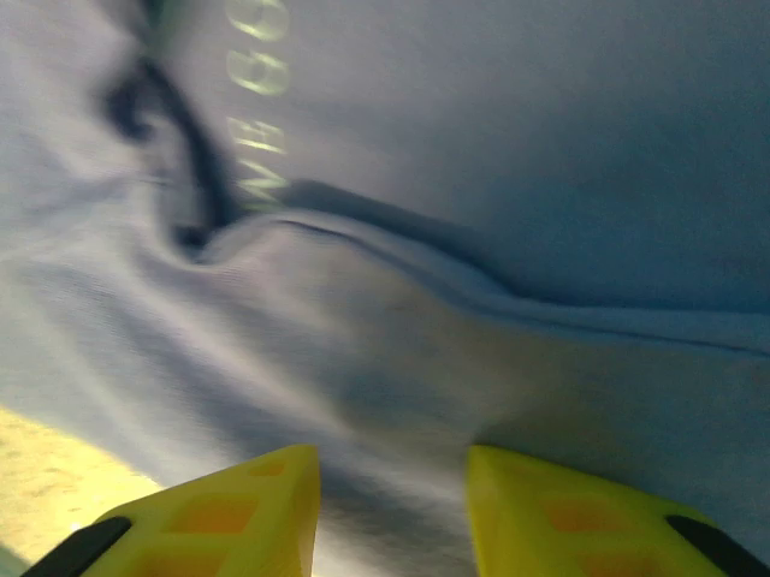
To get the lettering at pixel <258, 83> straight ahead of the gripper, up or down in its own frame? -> up
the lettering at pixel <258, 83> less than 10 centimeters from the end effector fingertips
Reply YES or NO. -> YES
